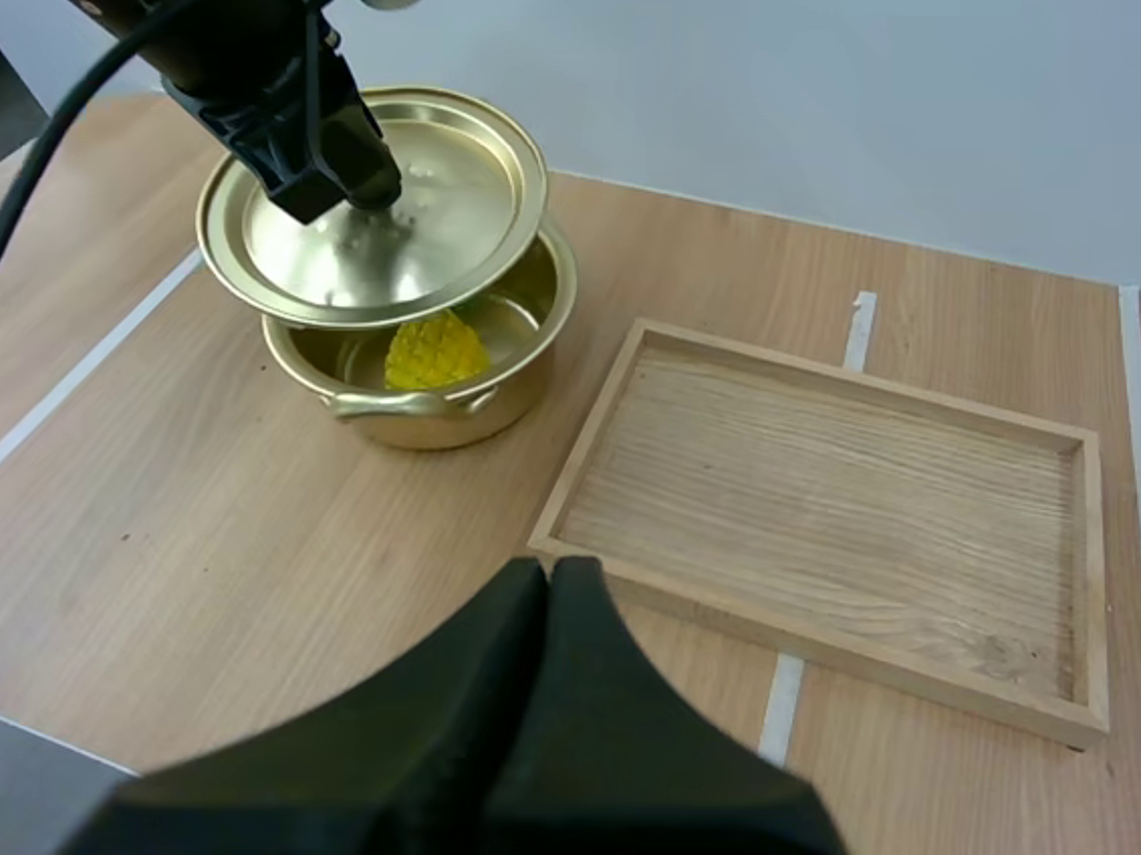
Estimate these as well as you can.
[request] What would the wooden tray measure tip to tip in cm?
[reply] Approximately 26.0 centimeters
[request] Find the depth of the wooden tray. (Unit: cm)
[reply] Approximately 39.2 centimeters
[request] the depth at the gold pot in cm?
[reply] Approximately 46.2 centimeters
